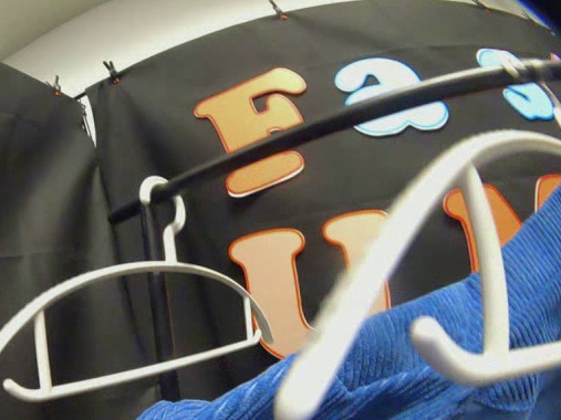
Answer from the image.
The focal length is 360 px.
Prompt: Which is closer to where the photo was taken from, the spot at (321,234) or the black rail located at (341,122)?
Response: black rail located at (341,122)

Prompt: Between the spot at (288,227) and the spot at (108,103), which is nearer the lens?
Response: spot at (288,227)

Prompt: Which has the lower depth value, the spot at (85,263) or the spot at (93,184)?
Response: spot at (85,263)

